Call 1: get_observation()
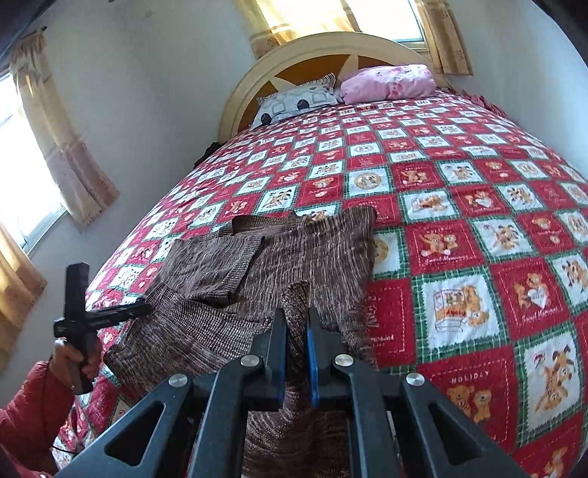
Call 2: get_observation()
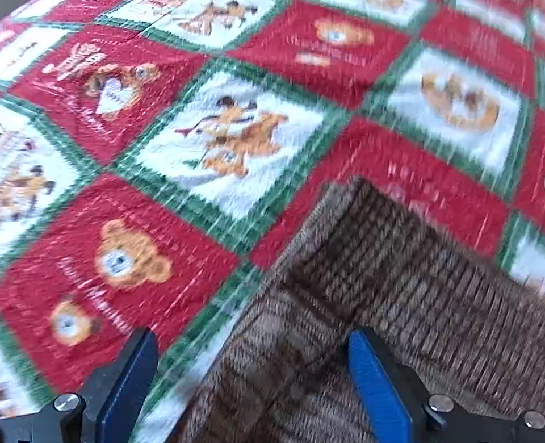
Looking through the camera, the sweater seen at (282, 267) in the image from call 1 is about 0.296 m away.
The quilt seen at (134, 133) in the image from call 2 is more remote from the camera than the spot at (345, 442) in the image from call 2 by 0.086 m.
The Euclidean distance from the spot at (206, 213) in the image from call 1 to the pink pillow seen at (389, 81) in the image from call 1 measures 1.159 m.
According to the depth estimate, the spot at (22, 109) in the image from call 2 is 0.195 m from the camera.
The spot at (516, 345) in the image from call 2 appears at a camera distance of 0.107 m.
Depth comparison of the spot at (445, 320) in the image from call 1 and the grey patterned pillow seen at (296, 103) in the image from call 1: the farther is the grey patterned pillow seen at (296, 103) in the image from call 1.
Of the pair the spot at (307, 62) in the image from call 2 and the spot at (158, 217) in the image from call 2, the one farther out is the spot at (307, 62) in the image from call 2.
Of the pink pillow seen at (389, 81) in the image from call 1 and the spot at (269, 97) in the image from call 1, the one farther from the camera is the spot at (269, 97) in the image from call 1.
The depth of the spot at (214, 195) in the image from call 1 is 0.630 m.
